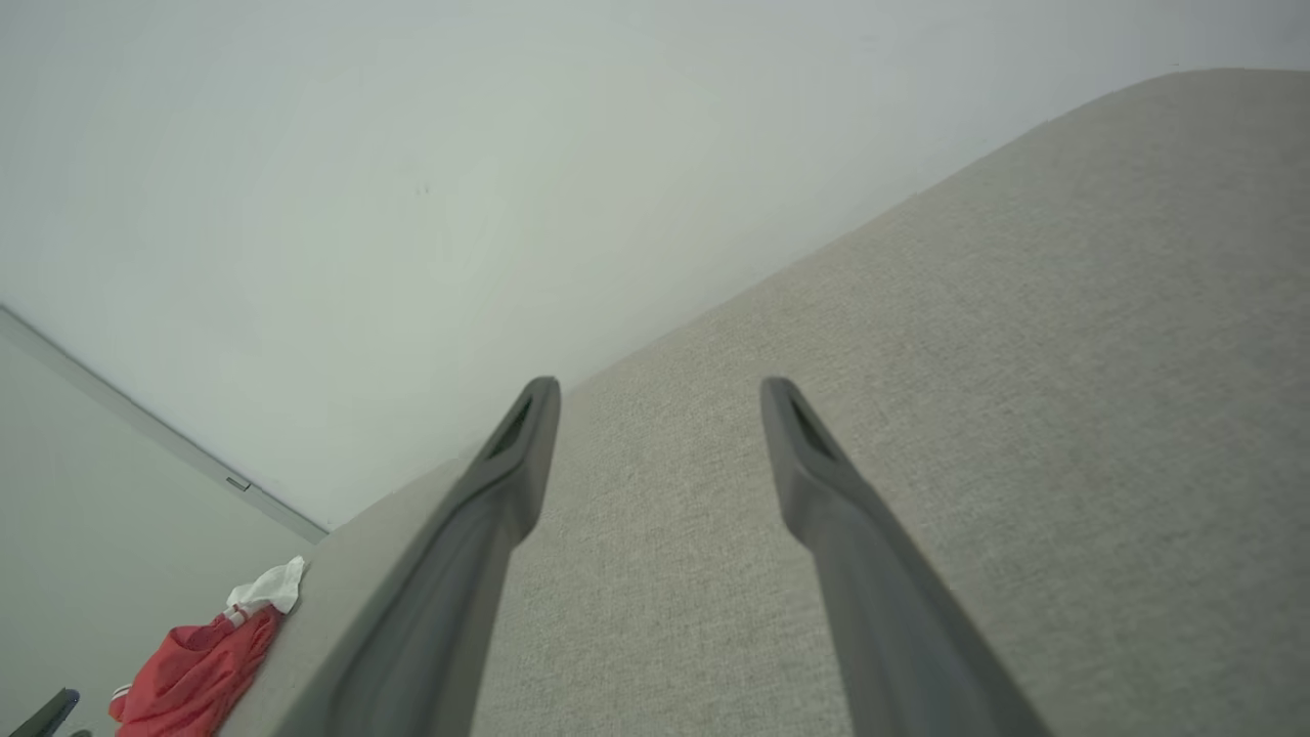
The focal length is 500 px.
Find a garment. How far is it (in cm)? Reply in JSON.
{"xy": [201, 665], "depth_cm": 42.6}
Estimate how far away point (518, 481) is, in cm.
8.4
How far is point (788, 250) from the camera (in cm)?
61.5
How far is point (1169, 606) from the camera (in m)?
0.145
